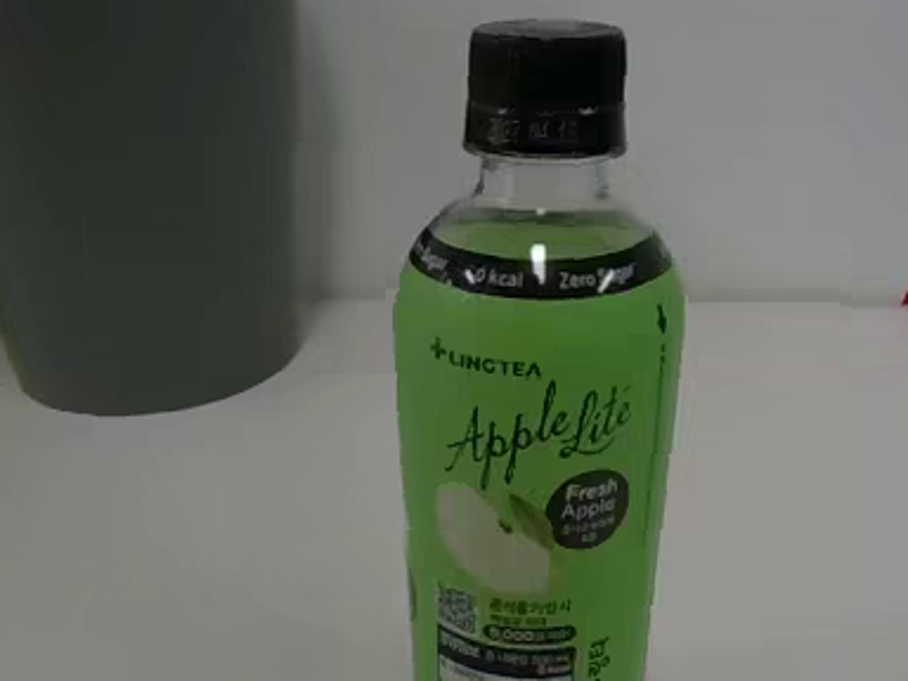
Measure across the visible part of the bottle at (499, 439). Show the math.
True span ≈ 5.8 cm
Endpoints: (400, 439), (672, 439)
Span in pixels = 672 − 400 = 272 px
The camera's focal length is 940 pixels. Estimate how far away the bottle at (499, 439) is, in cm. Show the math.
Depth = focal length × true span ÷ span in pixels = 940 × 5.8 ÷ 272 = 20.0 cm
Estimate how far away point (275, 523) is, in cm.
38.9
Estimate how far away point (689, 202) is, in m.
0.586
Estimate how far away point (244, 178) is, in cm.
44.5
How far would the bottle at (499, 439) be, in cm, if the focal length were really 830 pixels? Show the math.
Depth = focal length × true span ÷ span in pixels = 830 × 5.8 ÷ 272 = 17.7 cm
